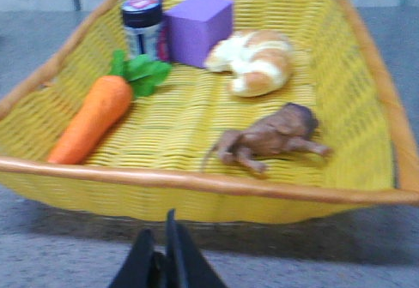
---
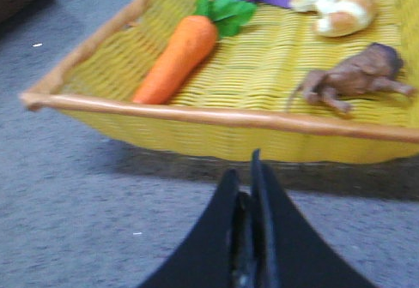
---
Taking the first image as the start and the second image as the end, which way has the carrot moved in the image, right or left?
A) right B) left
A
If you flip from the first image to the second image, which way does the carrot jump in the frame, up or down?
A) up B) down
A
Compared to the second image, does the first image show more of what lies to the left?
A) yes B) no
B
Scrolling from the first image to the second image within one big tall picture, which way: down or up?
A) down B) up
A
